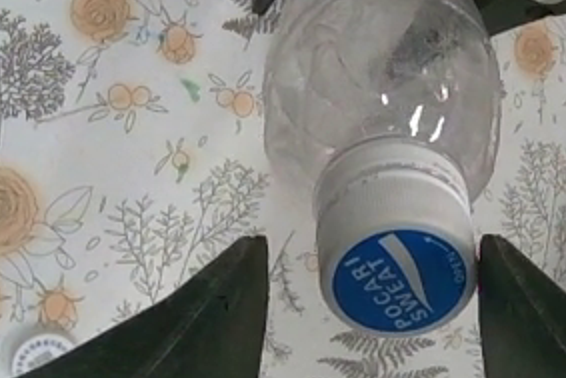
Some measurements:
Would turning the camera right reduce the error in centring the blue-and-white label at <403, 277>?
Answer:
yes
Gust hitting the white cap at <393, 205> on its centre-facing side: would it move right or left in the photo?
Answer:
right
